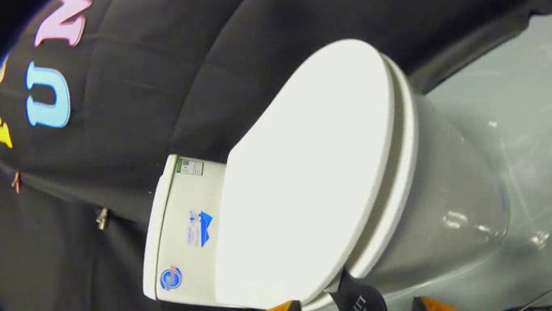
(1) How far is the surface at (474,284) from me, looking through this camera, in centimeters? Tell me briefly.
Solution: Roughly 32.9 cm.
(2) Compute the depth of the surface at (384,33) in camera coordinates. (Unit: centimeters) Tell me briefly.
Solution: It's about 52.7 cm away.
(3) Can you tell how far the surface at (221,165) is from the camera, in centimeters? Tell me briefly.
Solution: Approximately 63.4 cm.
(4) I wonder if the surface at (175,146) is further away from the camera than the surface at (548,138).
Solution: Yep
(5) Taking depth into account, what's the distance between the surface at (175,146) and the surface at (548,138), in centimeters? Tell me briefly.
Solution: Roughly 101.9 cm in a straight line.
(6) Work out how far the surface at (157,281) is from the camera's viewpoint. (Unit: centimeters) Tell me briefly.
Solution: About 40.8 cm from the camera.
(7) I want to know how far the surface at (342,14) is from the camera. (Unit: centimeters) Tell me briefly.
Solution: It's about 50.4 cm away.
